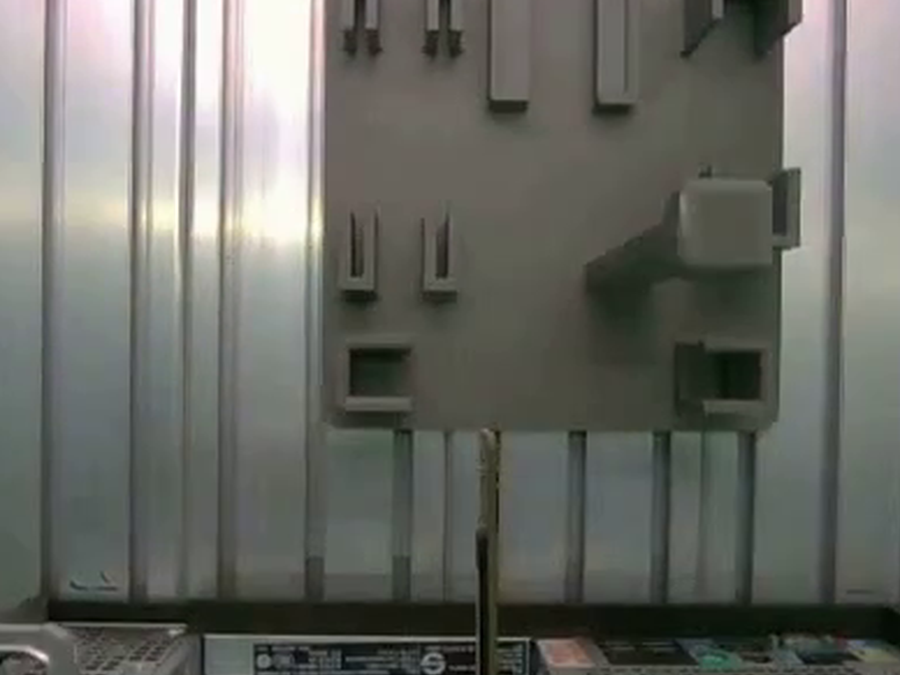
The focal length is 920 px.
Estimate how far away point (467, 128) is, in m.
0.410
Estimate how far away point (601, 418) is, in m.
0.417
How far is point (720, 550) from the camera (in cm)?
42.5
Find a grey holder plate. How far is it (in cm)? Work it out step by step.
Pixel: (564, 198)
Edges: (323, 186), (796, 186)
Apparent size = 796 - 323 = 473 px
Physical size ~ 20.2 cm
Distance from the camera = focal length * physical size / apparent size = 920 * 20.2 / 473 = 39.3 cm
